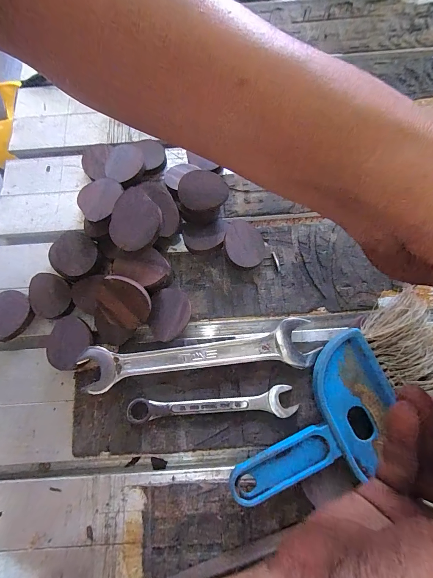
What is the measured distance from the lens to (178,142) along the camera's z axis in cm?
16.4

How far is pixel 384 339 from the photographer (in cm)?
21.5

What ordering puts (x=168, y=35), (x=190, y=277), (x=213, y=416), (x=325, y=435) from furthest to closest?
(x=190, y=277) → (x=213, y=416) → (x=325, y=435) → (x=168, y=35)

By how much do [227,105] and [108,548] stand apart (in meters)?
0.292

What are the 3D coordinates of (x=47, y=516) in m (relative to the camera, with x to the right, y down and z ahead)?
(-0.126, 0.170, 0.213)

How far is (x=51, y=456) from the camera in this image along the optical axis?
0.224 m

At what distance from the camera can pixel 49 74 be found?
0.593 ft

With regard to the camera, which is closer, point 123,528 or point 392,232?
point 392,232

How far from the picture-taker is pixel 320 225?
269 millimetres

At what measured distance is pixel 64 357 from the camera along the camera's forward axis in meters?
0.235

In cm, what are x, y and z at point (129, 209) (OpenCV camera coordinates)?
(-7.1, -6.5, 23.1)

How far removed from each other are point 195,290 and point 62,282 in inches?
4.66

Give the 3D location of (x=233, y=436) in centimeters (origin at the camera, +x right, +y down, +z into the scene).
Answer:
(1.3, 11.5, 22.2)

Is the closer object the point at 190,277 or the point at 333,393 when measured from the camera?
the point at 333,393

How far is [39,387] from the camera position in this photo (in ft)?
0.783

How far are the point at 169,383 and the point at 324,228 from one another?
0.198 meters

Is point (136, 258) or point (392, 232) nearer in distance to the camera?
point (392, 232)

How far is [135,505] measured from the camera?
213 mm

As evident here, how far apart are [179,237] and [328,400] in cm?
18.7

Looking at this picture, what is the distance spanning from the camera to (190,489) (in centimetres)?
21.3

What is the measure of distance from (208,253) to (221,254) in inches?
0.47

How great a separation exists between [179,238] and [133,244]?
6.2 cm

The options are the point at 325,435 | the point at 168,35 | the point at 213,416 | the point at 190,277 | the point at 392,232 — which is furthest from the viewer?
the point at 190,277
